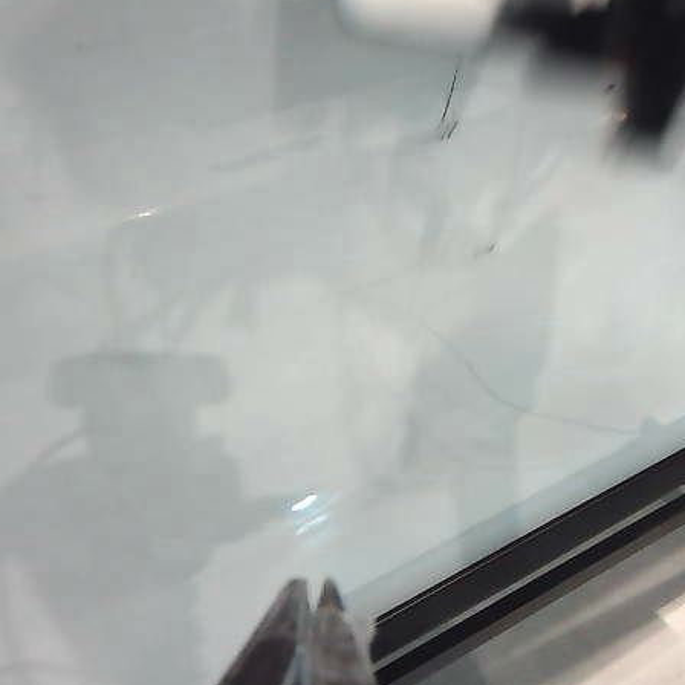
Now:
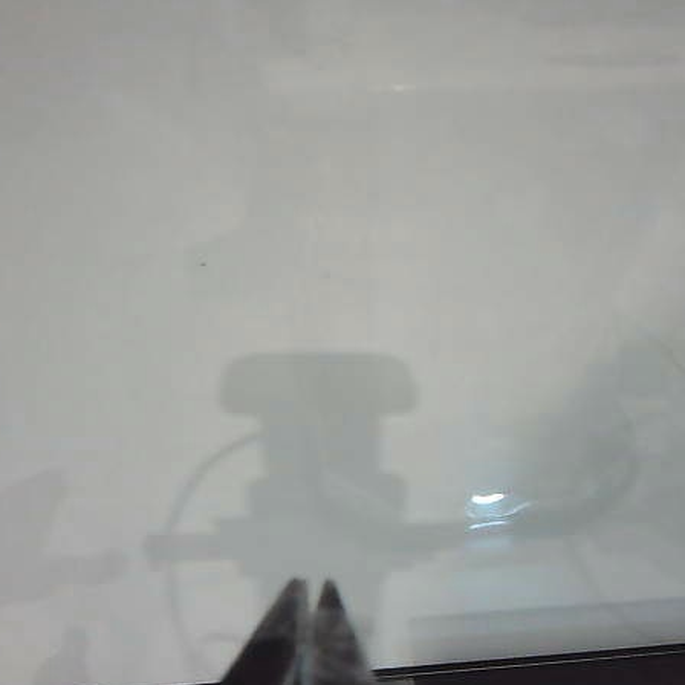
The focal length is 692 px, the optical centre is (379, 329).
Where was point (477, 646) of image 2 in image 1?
hidden
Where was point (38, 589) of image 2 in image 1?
out of view
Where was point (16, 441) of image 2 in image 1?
out of view
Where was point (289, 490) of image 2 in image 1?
[91, 631]
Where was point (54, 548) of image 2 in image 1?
out of view
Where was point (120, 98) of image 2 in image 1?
out of view
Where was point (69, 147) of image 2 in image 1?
out of view
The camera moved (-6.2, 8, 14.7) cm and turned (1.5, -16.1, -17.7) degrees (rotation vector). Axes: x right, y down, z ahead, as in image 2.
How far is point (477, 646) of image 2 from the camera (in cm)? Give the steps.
Match in image 1: hidden, so can't triangulate
Depth by eye ≈ 35.3 cm
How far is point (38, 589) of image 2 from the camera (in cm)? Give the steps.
Match in image 1: out of view, so can't triangulate
Depth by eye ≈ 31.8 cm
